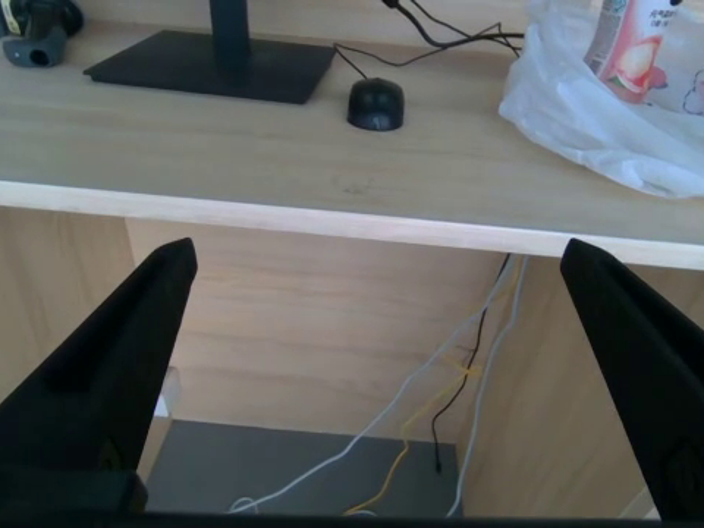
Input: quick one: does the bottle move right or left to get to the mouse?
Output: left
Input: Is the mouse narrow enough for a parallel gripper with a 100mm stroke? (yes/no)
Output: yes
